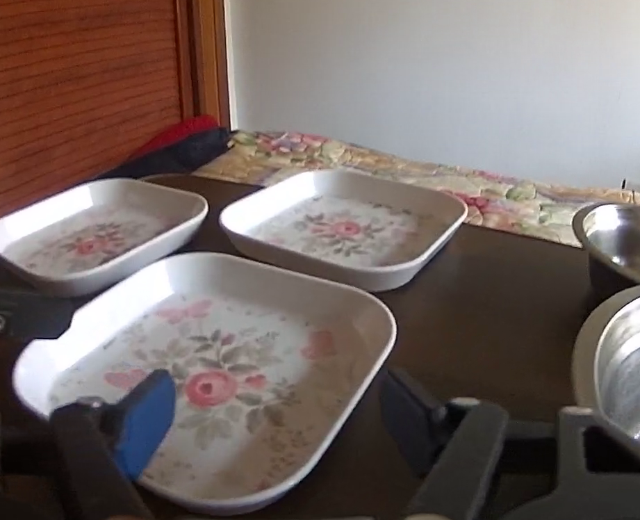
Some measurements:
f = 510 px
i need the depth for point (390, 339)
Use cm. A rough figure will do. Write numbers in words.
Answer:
Twenty-two centimetres
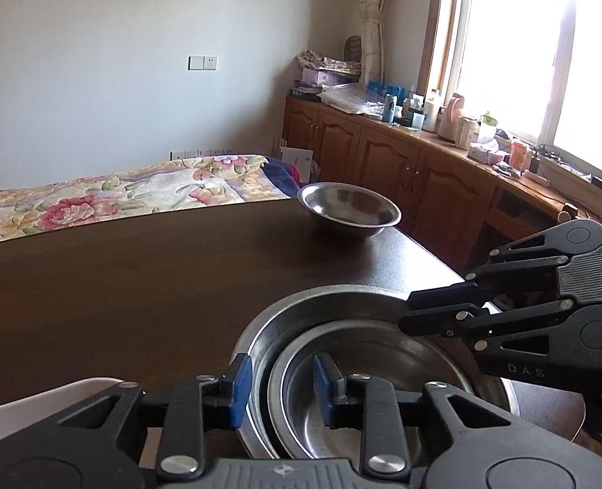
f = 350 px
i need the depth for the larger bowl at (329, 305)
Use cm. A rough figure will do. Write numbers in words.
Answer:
Twenty-two centimetres
